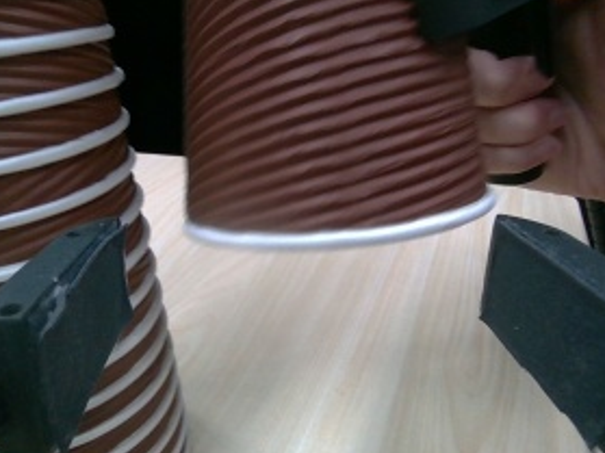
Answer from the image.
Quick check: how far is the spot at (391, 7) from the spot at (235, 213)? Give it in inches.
2.2
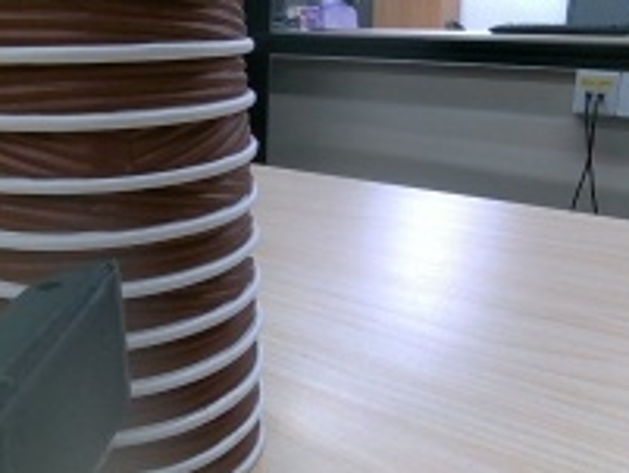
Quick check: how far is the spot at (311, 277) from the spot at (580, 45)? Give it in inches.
45.9
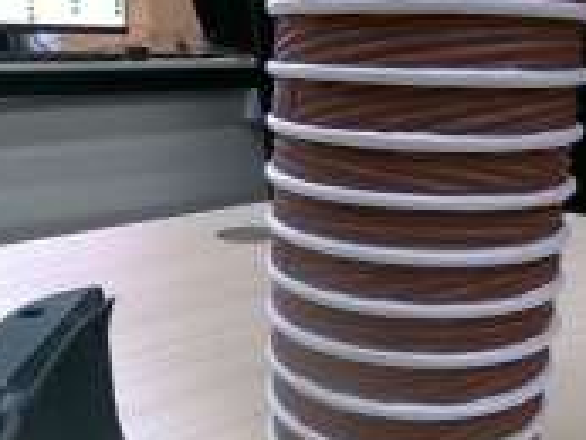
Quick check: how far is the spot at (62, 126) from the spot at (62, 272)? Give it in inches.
44.6
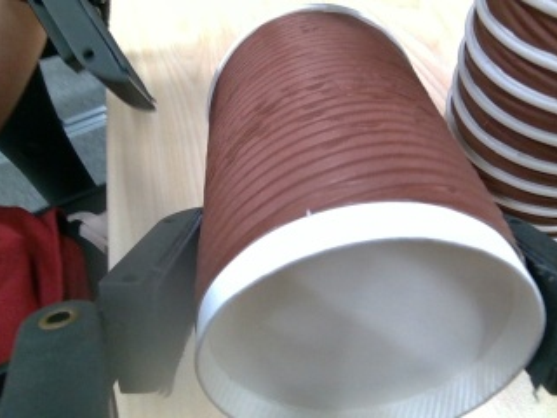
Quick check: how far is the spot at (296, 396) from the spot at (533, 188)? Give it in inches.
4.9
